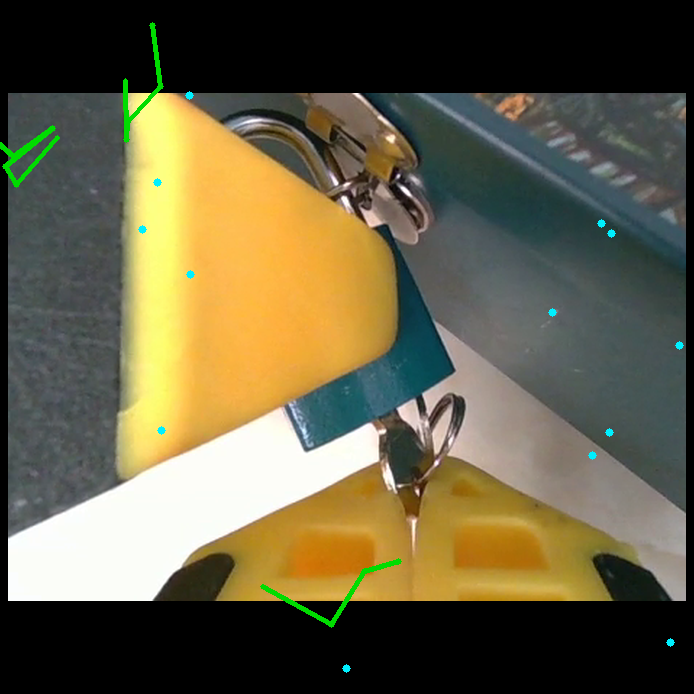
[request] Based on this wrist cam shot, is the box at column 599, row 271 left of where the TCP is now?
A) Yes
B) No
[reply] B)
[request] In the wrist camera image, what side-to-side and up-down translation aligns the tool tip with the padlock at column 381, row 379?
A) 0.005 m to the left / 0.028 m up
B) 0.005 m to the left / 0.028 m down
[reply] A)
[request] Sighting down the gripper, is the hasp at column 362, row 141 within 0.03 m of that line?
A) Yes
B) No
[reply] B)
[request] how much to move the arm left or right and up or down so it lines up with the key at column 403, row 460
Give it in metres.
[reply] 0.002 m to the left / 0.013 m up.
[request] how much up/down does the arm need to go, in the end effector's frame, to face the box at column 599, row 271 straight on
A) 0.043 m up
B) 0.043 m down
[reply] A)
